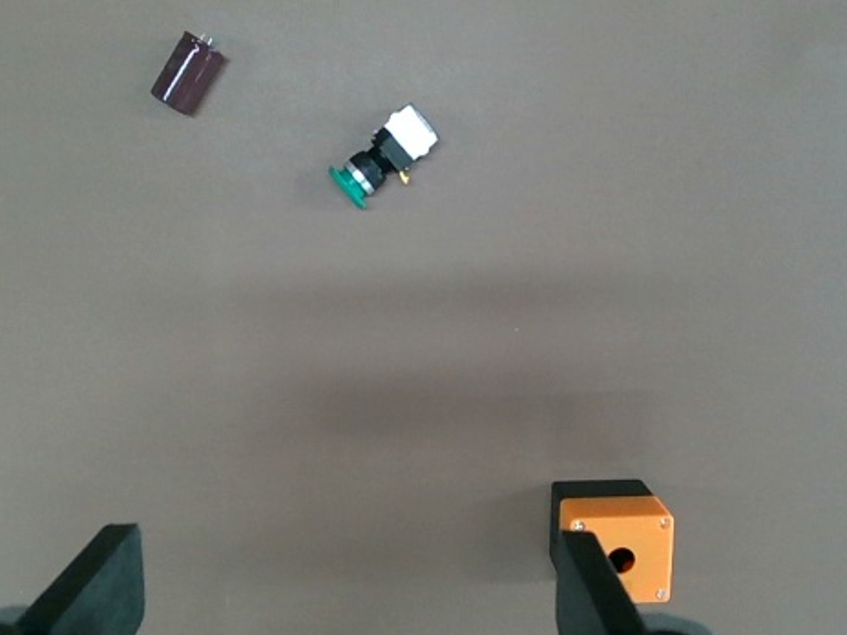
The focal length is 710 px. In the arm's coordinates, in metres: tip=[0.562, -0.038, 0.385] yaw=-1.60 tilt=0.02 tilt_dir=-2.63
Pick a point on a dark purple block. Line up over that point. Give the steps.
Dark purple block: at (192, 66)
Where the gripper would land: (377, 296)
Error right in the image ≈ -0.126 m
Error up in the image ≈ 0.169 m
Image right, in the arm's axes = (cos(yaw), sin(yaw)) = (cos(-1.60), sin(-1.60)) = (-0.029, -1.000)
Image up, in the arm's axes = (-sin(yaw), cos(yaw)) = (1.000, -0.029)
Move = error right × image right + error up × image up = -0.126 × (-0.029, -1.000) + 0.169 × (1.000, -0.029) = (0.173, 0.121) m
New position = tip + move = (0.562, -0.038) + (0.173, 0.121) = (0.735, 0.083) m
Distance to move = √(0.173² + 0.121²) = 0.211 m
Lined up already (within 0.02 m)? 0.211 ≥ 0.02, so no
